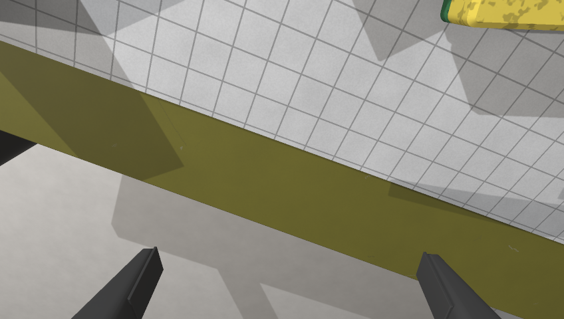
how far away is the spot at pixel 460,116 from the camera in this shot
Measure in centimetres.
approx. 15.0 centimetres
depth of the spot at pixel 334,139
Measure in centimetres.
approx. 15.8 centimetres
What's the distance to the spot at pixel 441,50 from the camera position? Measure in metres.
approx. 0.135 metres
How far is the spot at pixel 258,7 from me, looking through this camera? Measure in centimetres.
approx. 12.9 centimetres
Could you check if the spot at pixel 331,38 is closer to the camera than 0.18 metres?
yes
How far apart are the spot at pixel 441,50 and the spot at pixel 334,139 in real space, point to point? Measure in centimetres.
approx. 6.3 centimetres
